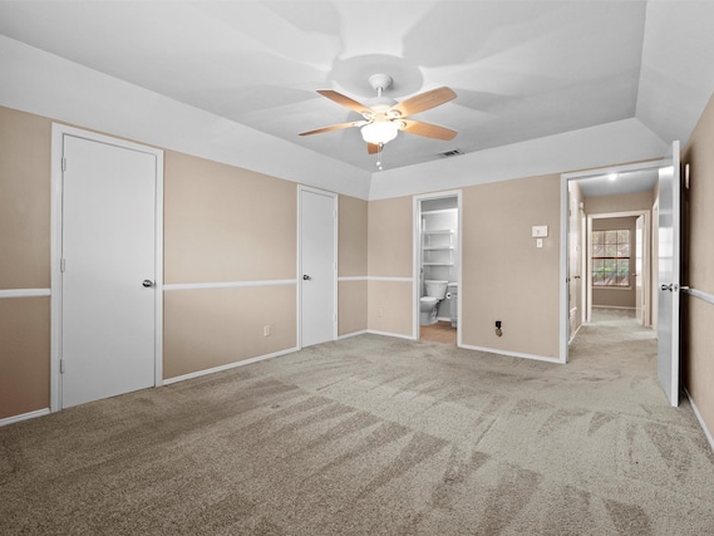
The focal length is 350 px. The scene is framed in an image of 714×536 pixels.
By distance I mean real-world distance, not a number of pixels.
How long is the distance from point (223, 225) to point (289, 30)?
2.18 metres

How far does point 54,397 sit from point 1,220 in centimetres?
136

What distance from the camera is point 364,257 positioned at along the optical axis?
5.79m

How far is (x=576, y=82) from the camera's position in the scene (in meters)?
2.75

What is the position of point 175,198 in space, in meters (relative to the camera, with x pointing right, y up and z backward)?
(-1.76, 0.67, -3.46)

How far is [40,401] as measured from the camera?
2.72 m

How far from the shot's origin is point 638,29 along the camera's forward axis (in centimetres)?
211

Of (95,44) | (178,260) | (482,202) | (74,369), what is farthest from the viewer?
(482,202)

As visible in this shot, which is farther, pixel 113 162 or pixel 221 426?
pixel 113 162

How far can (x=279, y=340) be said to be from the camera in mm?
4447

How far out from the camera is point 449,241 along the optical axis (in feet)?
23.2

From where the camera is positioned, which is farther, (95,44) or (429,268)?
(429,268)

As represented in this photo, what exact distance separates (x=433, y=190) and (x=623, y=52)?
2.81 m

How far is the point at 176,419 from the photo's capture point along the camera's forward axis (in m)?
2.64

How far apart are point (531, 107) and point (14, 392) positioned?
4746 millimetres

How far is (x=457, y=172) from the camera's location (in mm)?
4728

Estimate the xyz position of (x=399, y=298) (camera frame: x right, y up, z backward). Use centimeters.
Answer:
(67, -47, -546)

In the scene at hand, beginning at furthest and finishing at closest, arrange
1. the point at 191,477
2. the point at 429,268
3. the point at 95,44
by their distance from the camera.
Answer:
the point at 429,268 > the point at 95,44 > the point at 191,477

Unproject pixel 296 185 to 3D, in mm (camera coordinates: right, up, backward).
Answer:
(-780, 1084, -4625)

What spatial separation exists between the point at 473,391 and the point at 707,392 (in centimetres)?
157

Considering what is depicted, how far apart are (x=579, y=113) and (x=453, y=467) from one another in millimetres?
3336

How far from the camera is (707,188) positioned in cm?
229

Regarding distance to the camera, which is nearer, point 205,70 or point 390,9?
point 390,9
